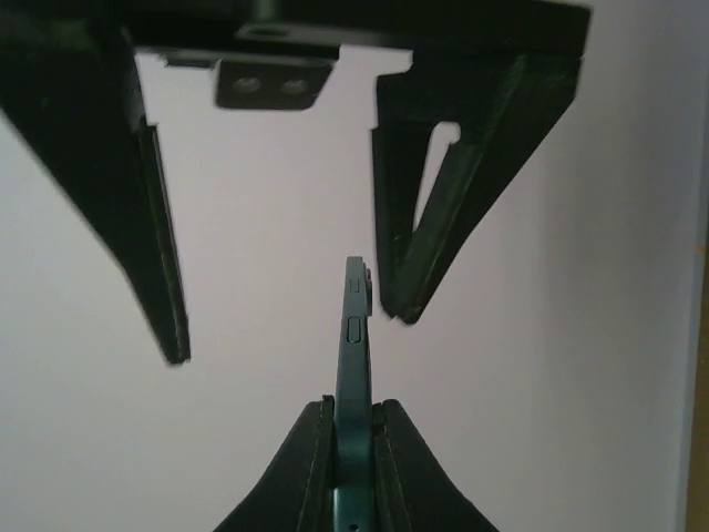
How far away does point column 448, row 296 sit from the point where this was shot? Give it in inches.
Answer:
19.5in.
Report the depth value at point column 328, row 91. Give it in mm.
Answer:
470mm.
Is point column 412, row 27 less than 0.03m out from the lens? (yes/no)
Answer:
No.
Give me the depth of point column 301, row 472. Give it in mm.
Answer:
63mm.
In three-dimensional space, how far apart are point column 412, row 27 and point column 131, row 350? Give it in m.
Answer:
0.530m.
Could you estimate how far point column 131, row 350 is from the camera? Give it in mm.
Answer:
509mm.
